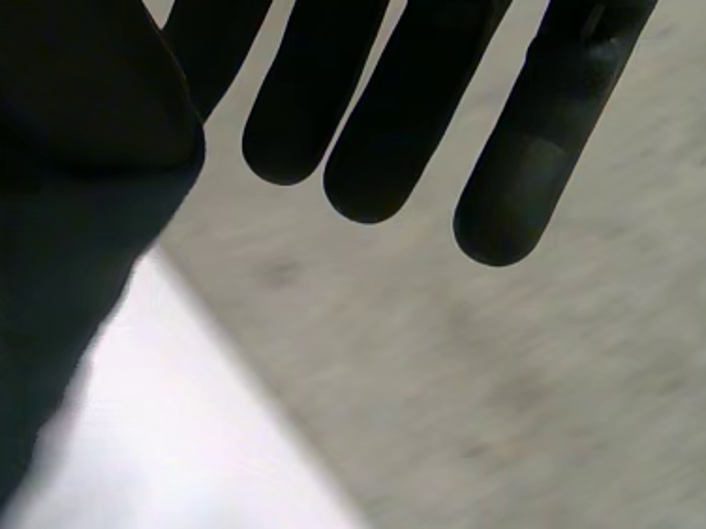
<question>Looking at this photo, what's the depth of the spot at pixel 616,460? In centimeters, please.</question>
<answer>57.2 centimeters.</answer>
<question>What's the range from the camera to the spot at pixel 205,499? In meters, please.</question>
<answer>0.377 meters from the camera.</answer>
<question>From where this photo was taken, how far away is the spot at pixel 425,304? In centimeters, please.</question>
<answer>The depth is 57.7 centimeters.</answer>
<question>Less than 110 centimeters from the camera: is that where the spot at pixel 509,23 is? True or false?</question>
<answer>True</answer>
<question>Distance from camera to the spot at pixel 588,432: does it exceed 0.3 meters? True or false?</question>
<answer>True</answer>
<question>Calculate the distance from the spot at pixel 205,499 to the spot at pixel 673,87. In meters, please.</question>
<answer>I'd say 0.433 meters.</answer>
